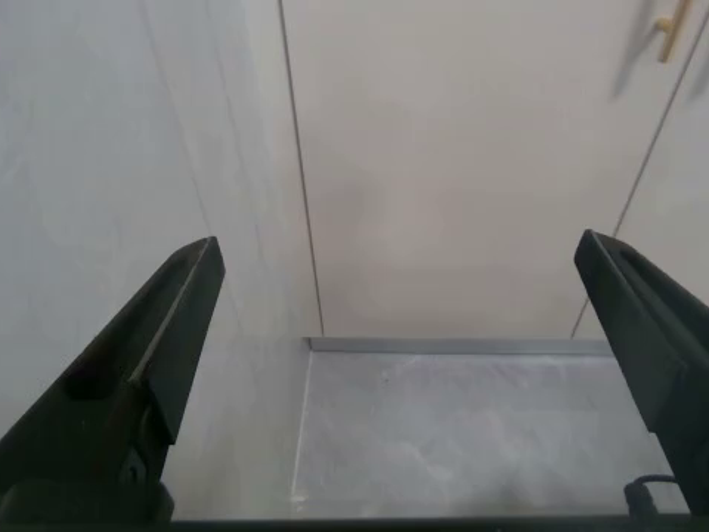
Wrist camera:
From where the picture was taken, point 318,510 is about 690 mm away.
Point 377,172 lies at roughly 560 mm from the camera.
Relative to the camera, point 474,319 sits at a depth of 739 mm.
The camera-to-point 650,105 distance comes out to 495 mm.
